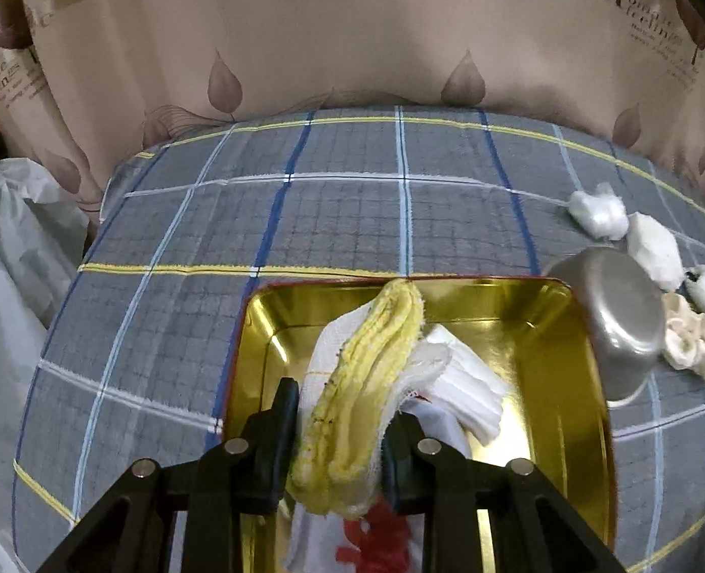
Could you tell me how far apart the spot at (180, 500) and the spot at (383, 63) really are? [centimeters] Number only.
38
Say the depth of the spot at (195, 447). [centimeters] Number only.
14
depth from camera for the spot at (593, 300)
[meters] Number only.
0.15
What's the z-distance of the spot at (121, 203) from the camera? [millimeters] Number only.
284
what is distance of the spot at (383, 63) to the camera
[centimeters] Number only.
27
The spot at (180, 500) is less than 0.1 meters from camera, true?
Yes.
